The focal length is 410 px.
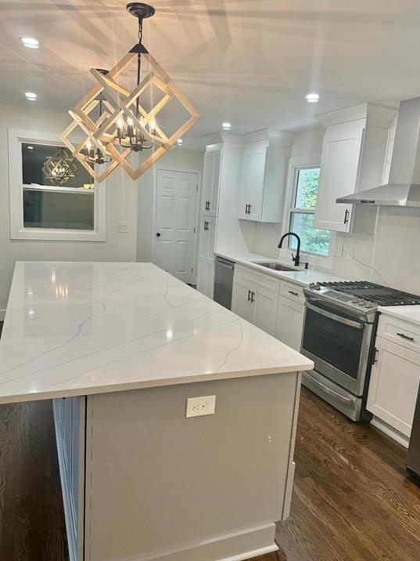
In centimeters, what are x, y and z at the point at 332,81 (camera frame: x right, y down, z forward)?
(87, -141, 294)

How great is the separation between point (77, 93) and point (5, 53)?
1.08 meters

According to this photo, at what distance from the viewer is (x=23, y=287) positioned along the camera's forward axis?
2678mm

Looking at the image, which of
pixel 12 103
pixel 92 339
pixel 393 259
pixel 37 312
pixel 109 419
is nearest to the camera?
pixel 109 419

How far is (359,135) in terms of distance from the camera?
3.54 m

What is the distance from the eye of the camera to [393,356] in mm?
2810

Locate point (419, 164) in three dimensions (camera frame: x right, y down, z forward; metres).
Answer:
(1.55, -0.85, 3.06)

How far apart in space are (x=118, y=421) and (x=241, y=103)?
3165 mm

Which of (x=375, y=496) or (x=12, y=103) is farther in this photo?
(x=12, y=103)

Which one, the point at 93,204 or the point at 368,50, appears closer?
the point at 368,50

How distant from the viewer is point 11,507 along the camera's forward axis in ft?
6.59

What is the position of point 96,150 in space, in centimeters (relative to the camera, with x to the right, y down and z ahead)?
(-82, -94, 300)

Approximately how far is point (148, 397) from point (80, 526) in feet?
1.70

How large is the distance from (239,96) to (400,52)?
1.47 m

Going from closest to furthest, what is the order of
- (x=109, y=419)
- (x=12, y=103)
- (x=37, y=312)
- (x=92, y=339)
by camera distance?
1. (x=109, y=419)
2. (x=92, y=339)
3. (x=37, y=312)
4. (x=12, y=103)

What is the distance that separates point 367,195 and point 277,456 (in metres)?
2.27

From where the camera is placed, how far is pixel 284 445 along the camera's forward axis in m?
1.82

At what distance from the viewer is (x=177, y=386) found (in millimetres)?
1551

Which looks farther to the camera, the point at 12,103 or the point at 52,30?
the point at 12,103

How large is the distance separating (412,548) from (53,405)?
2.33 metres

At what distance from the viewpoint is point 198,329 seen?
204cm

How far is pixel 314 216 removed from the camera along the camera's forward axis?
4.25 metres

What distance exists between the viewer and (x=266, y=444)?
1.77m
